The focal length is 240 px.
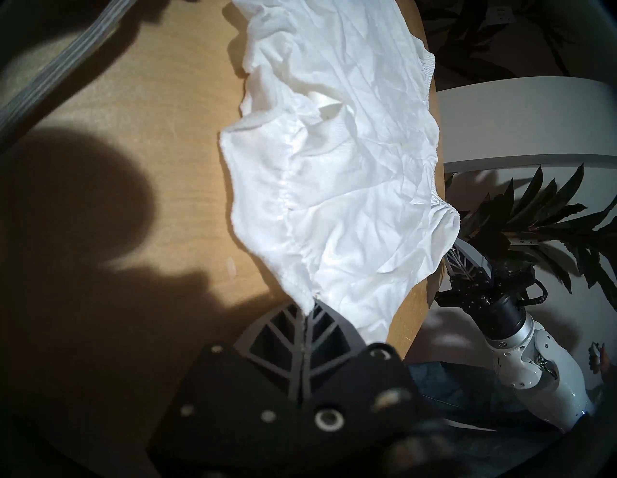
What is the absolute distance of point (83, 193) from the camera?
5.1cm

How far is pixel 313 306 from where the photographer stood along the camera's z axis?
10.8 cm

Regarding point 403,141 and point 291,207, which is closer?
point 291,207

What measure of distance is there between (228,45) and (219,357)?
11.2cm

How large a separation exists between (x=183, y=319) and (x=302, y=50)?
0.11 meters

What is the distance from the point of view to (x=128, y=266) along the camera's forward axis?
60mm

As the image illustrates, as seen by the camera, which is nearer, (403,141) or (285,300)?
(285,300)

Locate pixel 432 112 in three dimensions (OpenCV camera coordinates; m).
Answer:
(0.221, -0.216, 0.372)

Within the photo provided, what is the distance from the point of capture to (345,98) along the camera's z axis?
0.11 m

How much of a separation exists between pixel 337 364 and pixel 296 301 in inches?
1.51

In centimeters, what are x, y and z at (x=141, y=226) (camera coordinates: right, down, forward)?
(-4.6, -0.3, 6.3)

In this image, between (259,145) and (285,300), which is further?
(285,300)

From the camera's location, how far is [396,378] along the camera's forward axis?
6.1cm

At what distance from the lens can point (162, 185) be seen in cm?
6.7

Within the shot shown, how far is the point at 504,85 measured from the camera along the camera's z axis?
0.48 m

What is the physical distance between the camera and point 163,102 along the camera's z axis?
0.07m

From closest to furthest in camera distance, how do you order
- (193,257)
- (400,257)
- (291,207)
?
(193,257), (291,207), (400,257)

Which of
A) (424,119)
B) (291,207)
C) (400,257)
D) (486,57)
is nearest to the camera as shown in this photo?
(291,207)

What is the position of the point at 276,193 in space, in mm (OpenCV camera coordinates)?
(-10, -17, 88)

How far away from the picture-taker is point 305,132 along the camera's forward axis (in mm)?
90

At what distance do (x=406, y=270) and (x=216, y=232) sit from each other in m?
0.18

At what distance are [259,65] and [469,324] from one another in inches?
58.95
